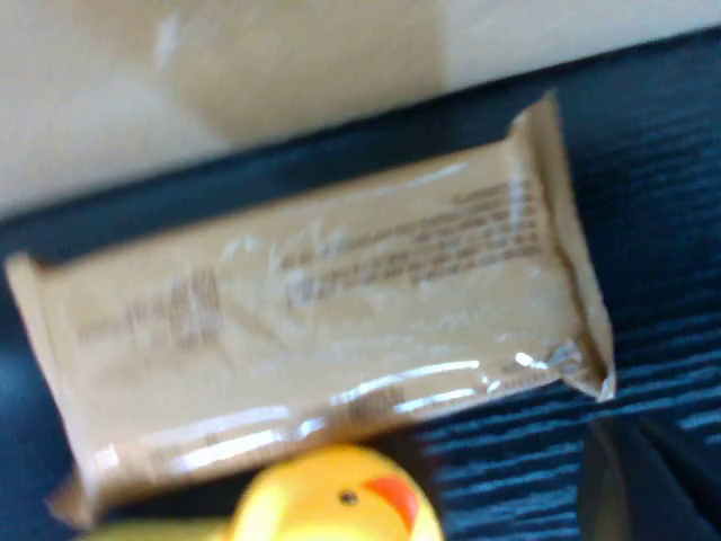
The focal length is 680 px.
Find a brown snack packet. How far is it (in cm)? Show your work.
Pixel: (328, 306)
Endpoints: (45, 377), (584, 244)
Apparent size = sqrt((584 - 45)^2 + (377 - 244)^2) = 555 px
True size ≈ 12.8 cm
Depth = focal length * true size / apparent size = 680 * 12.8 / 555 = 15.7 cm
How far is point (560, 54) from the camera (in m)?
0.16
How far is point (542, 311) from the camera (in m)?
0.15
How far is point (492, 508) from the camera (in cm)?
16.8
